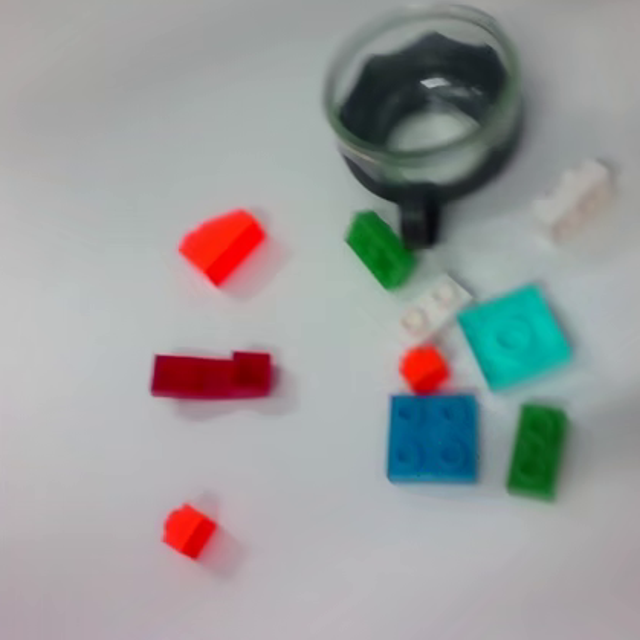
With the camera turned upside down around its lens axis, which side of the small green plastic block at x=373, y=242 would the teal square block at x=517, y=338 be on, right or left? Left
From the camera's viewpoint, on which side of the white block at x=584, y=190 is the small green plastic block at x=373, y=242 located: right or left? Left
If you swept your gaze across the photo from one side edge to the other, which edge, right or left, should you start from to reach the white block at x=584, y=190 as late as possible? Left
